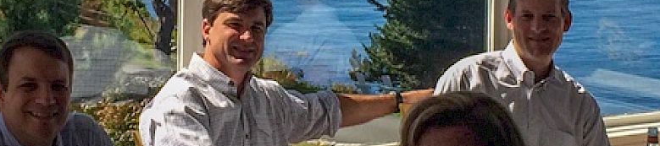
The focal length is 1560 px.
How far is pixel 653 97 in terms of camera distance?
5.94 m

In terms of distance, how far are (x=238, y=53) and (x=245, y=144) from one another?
26 cm

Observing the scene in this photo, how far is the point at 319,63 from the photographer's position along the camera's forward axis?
5036mm

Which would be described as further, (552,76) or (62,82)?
(552,76)

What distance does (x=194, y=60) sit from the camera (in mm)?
4135

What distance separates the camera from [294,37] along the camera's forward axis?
497cm

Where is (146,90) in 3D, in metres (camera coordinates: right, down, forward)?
(-0.55, 0.05, 4.68)

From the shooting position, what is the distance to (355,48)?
16.9ft

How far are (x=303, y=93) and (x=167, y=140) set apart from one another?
40.8 inches

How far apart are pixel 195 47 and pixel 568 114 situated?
1.17 meters

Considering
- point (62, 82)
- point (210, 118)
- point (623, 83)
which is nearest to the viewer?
point (62, 82)

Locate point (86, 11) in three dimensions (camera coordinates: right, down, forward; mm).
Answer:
(-702, -178, 4524)

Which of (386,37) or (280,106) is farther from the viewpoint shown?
(386,37)

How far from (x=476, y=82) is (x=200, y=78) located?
3.51 feet

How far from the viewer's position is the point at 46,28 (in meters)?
4.45

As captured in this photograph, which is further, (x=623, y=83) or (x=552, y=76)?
(x=623, y=83)

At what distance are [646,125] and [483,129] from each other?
3.78m

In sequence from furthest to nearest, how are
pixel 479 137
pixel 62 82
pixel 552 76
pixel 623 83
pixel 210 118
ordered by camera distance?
1. pixel 623 83
2. pixel 552 76
3. pixel 210 118
4. pixel 62 82
5. pixel 479 137

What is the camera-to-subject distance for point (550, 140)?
482 centimetres

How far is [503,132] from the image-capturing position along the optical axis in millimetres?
2209

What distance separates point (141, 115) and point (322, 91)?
27.1 inches

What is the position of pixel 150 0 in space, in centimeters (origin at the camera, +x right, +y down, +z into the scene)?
(-53, -22, 466)

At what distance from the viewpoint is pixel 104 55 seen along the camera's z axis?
458 cm
